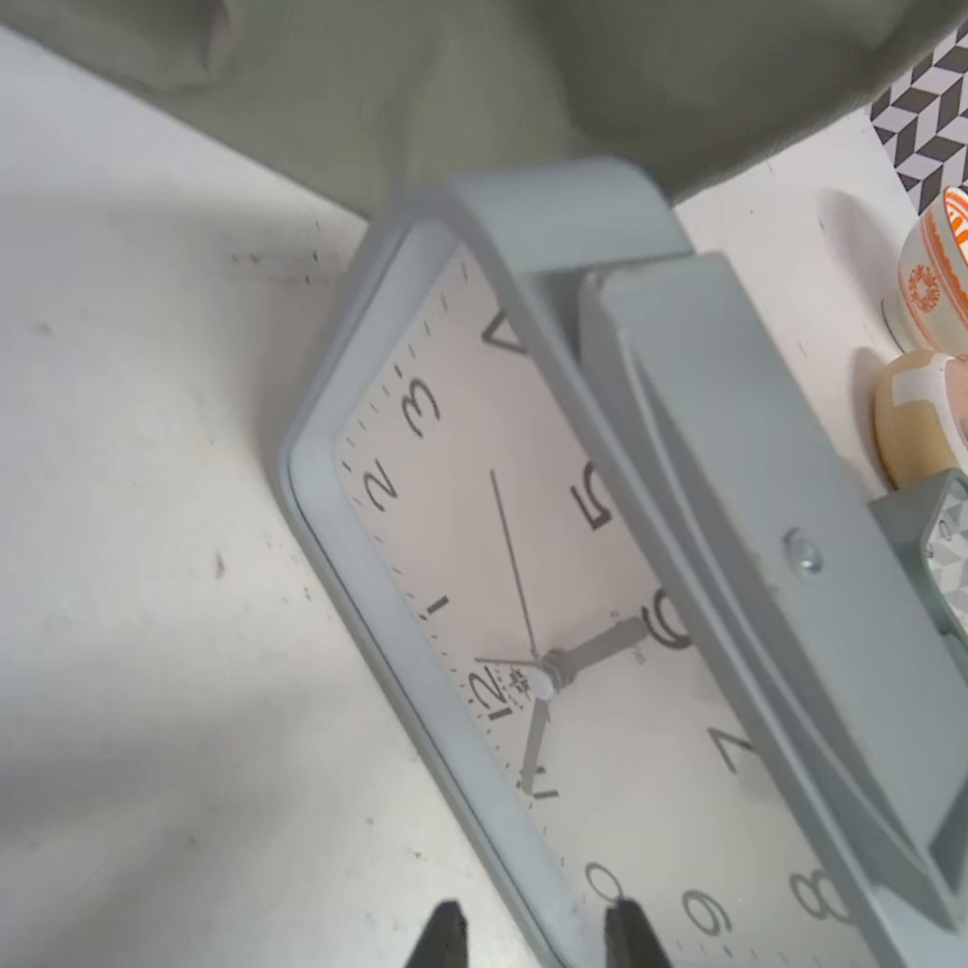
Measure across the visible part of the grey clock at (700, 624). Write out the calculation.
Physical size ≈ 10.6 cm
Edge pixels: (436, 776), (877, 524)
Apparent size = √((877 − 436)² + (776 − 524)²) = 508 px
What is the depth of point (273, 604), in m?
0.152
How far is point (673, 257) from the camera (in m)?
0.119
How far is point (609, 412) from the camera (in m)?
0.101
